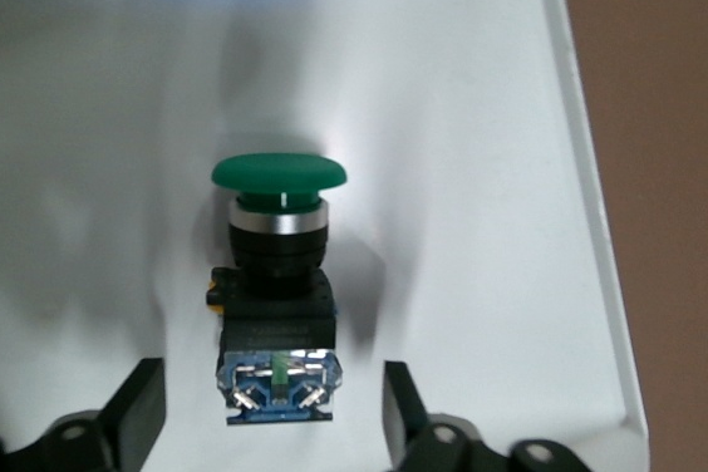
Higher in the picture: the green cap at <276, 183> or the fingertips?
The green cap at <276, 183>
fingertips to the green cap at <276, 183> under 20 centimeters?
Yes
